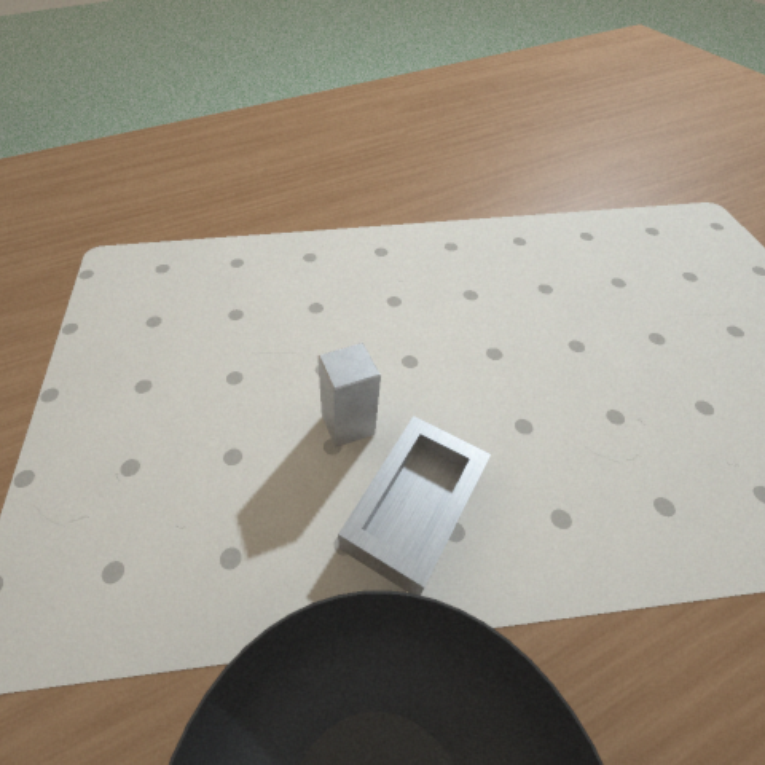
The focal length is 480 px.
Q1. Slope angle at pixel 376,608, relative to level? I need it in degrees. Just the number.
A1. 73

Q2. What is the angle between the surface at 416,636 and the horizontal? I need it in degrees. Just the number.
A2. 55

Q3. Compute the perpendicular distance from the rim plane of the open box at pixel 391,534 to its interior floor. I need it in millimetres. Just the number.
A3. 13

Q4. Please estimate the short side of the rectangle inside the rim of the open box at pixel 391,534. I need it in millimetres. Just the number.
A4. 29

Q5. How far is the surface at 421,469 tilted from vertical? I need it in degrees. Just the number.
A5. 90

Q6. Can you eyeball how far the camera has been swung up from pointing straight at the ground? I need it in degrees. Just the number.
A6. 37

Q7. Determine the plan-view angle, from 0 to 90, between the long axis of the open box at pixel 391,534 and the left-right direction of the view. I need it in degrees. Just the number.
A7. 61

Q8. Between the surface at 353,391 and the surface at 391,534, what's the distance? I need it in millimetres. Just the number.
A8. 73

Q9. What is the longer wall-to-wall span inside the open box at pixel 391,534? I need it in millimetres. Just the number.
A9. 61

